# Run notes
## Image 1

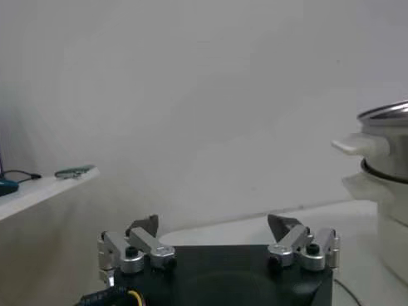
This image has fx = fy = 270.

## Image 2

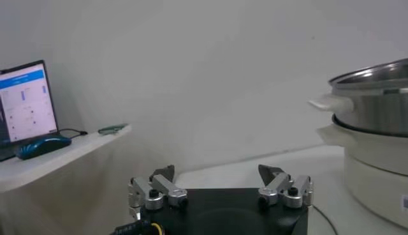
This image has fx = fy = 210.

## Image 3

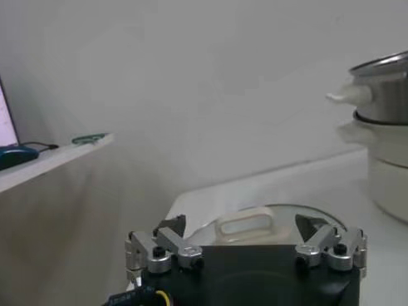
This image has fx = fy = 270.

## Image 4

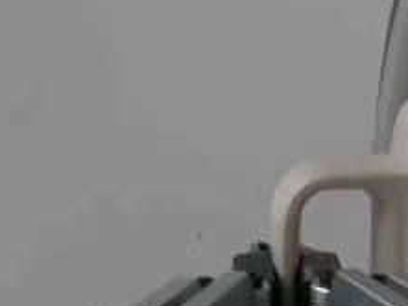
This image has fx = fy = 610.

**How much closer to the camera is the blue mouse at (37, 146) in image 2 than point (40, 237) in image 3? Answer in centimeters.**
44.4 centimetres

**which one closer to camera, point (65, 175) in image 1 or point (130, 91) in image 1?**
point (65, 175) in image 1

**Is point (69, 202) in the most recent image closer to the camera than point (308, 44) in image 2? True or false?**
true

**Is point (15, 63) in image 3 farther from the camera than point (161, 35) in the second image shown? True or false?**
true

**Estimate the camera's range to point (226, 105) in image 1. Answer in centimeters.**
65.8 centimetres

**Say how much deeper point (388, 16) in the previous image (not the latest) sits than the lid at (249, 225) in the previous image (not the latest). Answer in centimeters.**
18.5 centimetres

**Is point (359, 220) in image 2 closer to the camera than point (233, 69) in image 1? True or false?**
true

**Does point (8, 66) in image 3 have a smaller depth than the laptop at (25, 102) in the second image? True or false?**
false

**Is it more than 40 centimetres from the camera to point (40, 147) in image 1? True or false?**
true

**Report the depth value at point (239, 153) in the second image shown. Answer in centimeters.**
69.3 centimetres

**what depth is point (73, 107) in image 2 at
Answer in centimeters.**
73.5 centimetres

